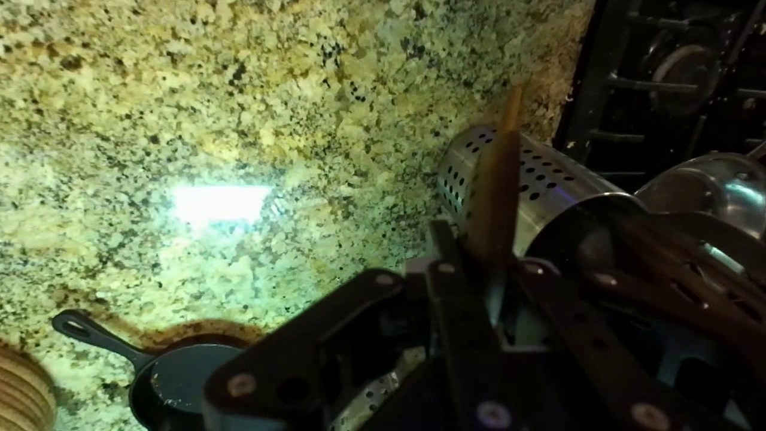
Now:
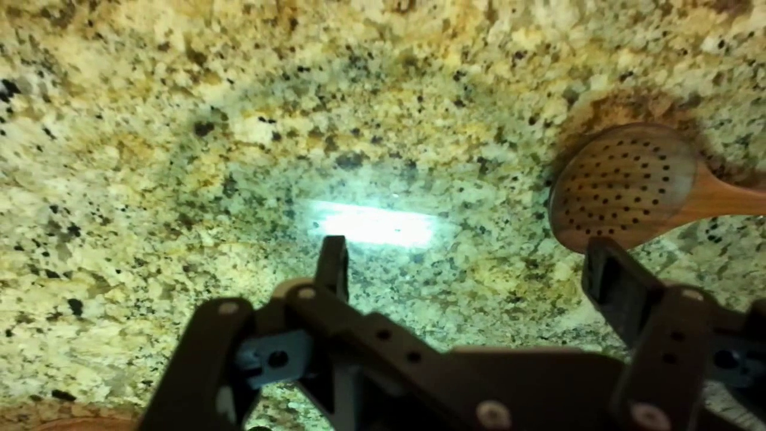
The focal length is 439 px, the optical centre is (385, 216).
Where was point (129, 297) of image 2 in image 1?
out of view
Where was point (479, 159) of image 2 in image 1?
[167, 55]
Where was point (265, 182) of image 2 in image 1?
[9, 88]
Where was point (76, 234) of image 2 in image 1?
out of view
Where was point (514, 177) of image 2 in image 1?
[198, 66]
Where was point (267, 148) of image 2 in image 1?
[2, 60]
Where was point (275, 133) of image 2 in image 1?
[5, 47]
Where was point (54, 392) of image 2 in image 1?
out of view
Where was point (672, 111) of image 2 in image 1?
[284, 9]
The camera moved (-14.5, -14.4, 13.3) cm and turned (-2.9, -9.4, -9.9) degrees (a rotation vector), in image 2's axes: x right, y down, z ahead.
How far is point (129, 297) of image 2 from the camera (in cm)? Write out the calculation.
Same point in image 1: out of view, so can't triangulate
Depth by eye ≈ 29.4 cm
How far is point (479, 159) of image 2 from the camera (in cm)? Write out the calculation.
Same point in image 1: (167, 55)
Lens distortion: small
With the camera's turn undone = (167, 55) rotated by (2.9, 9.4, 9.9) degrees = (278, 12)
Parallax in x = 278 − 479 = -201 px
Pixels from centre = 278 − 385 = -107 px
Depth = (focal length × move right − pixels from centre × move ahead) ÷ parallax = (439 × (-14.5) − (-107) × 13.3) ÷ (-201) = (-6365.5 − (-1423.1)) ÷ (-201) = -4942.4 ÷ (-201) = 24.6 cm
